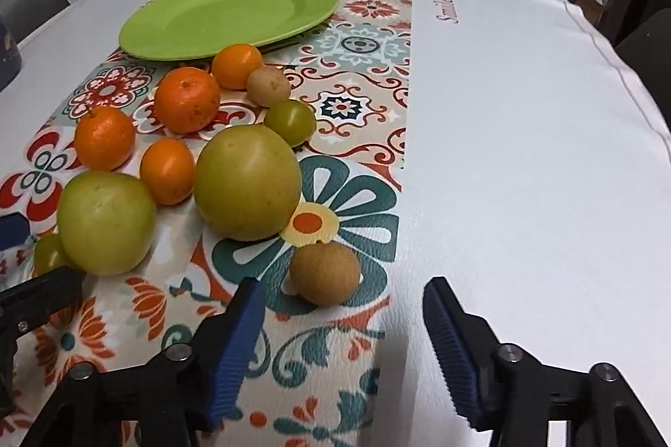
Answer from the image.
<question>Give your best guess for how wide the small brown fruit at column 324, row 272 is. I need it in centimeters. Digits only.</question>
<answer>2.8</answer>
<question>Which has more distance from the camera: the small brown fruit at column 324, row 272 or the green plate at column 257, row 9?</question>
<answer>green plate</answer>
